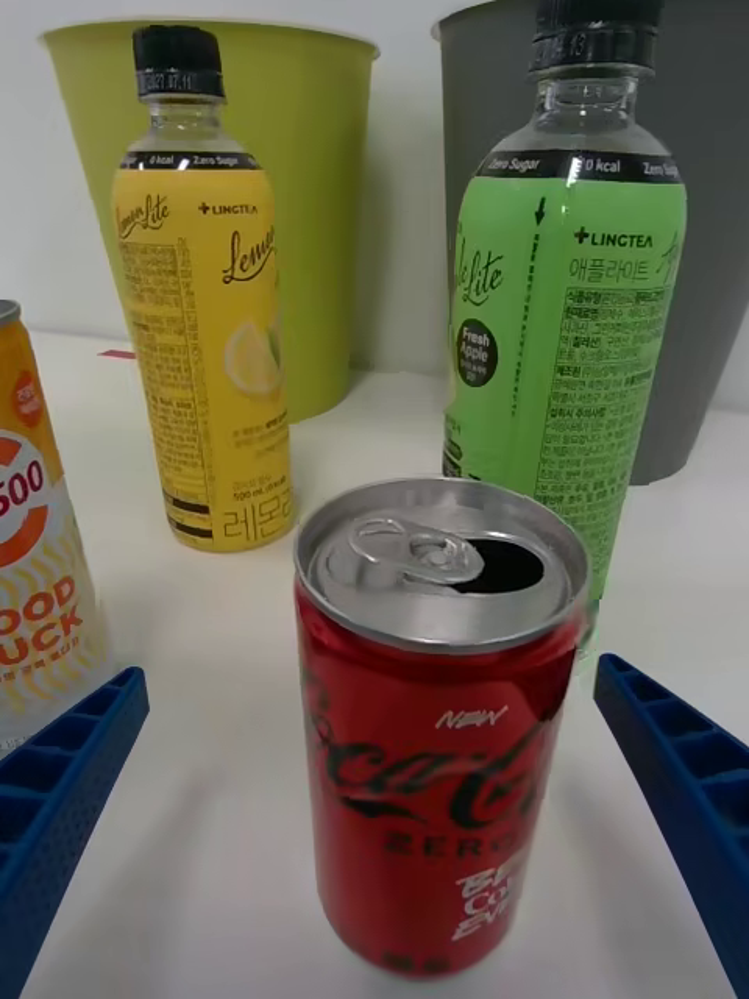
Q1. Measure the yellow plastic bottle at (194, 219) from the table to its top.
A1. 7.9 inches.

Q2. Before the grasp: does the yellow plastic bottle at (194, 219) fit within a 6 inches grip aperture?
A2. Yes.

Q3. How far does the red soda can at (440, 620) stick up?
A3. 4.1 inches.

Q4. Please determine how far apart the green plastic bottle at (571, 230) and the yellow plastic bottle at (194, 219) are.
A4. 5.4 inches.

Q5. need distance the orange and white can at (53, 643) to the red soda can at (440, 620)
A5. 5.1 inches.

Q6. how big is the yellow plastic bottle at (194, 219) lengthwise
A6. 8.0 inches.

